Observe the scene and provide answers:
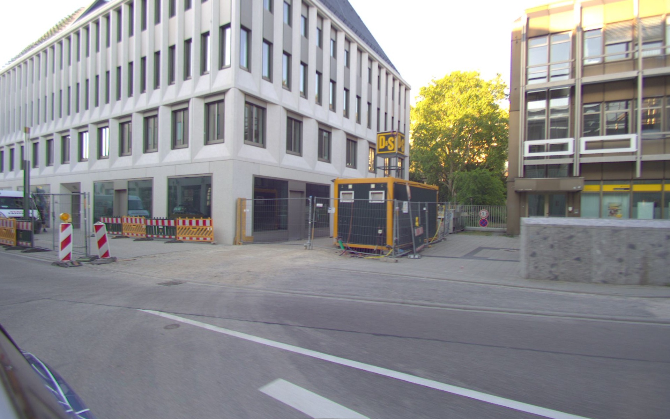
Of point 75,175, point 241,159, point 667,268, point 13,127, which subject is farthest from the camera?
point 13,127

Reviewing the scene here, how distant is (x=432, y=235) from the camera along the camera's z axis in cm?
1622

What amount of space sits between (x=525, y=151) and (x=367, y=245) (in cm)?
1183

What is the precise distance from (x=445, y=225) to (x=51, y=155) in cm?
2827

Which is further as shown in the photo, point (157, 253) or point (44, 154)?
point (44, 154)

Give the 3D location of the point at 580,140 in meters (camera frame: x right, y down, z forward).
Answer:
(12.80, -3.34, 17.78)

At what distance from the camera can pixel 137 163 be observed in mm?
18828

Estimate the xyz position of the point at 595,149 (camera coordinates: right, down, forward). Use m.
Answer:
(14.00, -3.02, 18.36)

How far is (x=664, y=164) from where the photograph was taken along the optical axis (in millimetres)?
16997

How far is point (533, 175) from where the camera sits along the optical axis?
22.6 meters

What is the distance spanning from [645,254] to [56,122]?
104 feet

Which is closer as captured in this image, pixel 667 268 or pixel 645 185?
pixel 667 268

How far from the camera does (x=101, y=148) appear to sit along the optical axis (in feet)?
71.4

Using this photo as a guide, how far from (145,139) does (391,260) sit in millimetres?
15201

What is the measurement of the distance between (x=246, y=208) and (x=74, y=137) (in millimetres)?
16019

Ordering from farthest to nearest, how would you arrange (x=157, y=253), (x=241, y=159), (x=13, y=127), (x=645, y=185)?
(x=13, y=127)
(x=645, y=185)
(x=241, y=159)
(x=157, y=253)

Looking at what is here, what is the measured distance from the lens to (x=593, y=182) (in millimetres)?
18820

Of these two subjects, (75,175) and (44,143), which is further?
(44,143)

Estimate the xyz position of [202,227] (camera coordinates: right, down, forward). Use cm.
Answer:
(-545, 80, 1495)

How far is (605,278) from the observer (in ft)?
23.8

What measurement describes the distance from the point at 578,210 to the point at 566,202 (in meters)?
0.69

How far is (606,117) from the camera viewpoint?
18324 millimetres

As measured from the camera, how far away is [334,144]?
2197 centimetres
